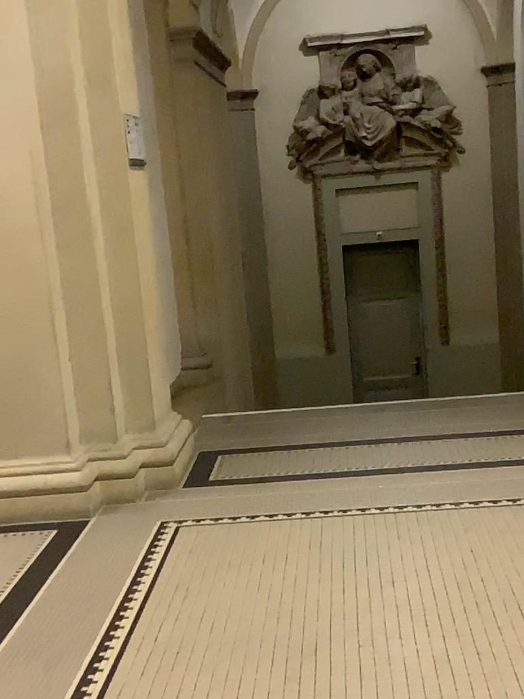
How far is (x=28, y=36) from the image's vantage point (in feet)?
16.0

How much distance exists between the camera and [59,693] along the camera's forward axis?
3198 millimetres

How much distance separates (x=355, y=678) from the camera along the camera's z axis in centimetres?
313

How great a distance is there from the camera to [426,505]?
469 centimetres

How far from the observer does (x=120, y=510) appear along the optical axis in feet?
16.3

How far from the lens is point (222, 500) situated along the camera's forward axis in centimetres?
497

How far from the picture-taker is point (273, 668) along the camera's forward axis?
10.6ft

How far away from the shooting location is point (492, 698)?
293cm

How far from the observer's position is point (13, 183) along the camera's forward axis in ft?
15.9
